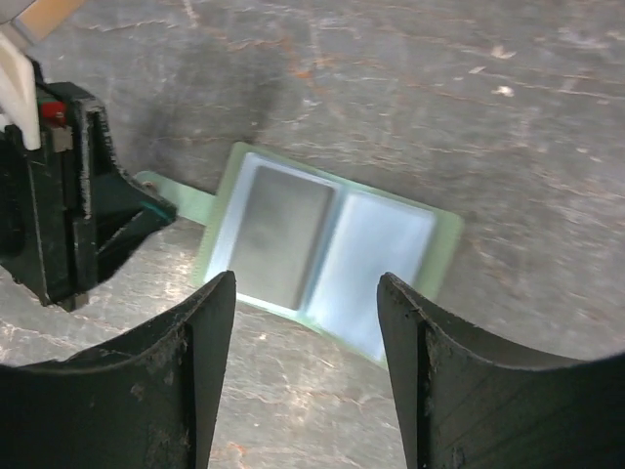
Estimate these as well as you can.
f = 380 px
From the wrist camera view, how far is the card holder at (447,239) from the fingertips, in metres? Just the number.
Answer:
0.146
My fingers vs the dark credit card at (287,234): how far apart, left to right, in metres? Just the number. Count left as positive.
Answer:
+0.013
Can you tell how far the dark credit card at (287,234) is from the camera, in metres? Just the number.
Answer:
0.264
